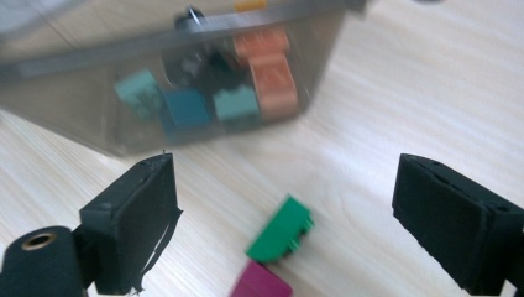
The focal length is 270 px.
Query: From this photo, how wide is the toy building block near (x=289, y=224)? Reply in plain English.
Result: From the image, the width of the toy building block near (x=289, y=224) is estimated at 0.024 metres.
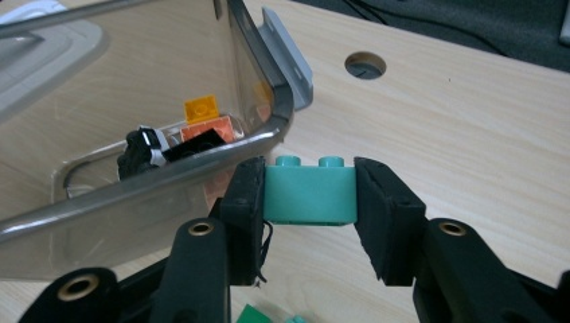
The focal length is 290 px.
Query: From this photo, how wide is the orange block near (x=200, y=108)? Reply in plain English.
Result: From the image, the width of the orange block near (x=200, y=108) is estimated at 0.031 metres.
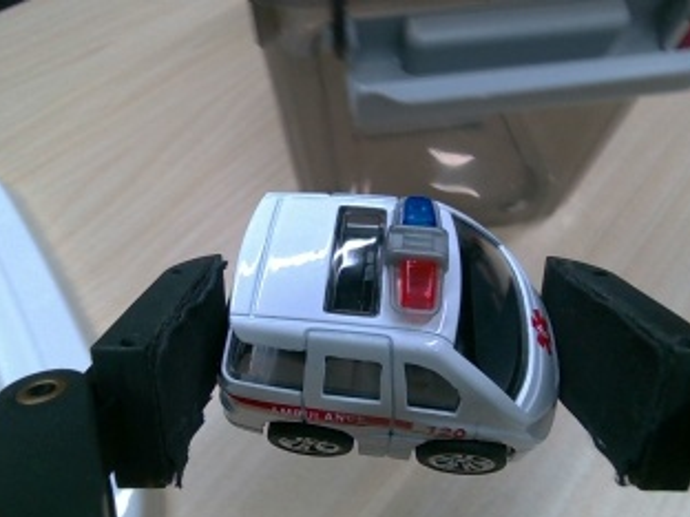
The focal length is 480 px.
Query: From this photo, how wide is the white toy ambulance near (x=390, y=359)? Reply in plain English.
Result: From the image, the width of the white toy ambulance near (x=390, y=359) is estimated at 0.058 metres.
